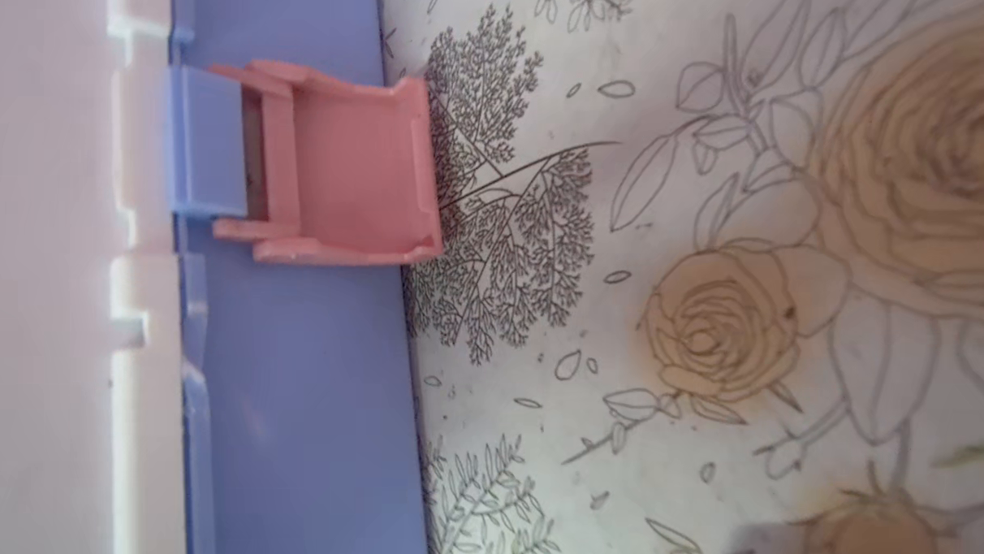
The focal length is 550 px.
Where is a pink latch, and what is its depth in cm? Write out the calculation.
Position in the image: (349, 201)
Endpoints: (325, 74), (328, 263)
Apparent size = √((328 - 325)² + (263 - 74)²) = 189 px
Physical size ≈ 4.8 cm
Depth = focal length × physical size / apparent size = 550 × 4.8 / 189 = 14.0 cm
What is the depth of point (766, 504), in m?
0.093
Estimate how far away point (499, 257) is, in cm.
14.2
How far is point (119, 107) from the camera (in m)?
0.117
